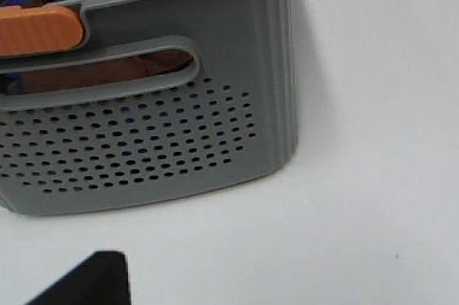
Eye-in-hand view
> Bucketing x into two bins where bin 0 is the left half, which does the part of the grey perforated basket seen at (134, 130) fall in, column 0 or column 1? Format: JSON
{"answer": "column 0"}
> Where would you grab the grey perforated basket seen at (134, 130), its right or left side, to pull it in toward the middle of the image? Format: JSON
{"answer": "right"}
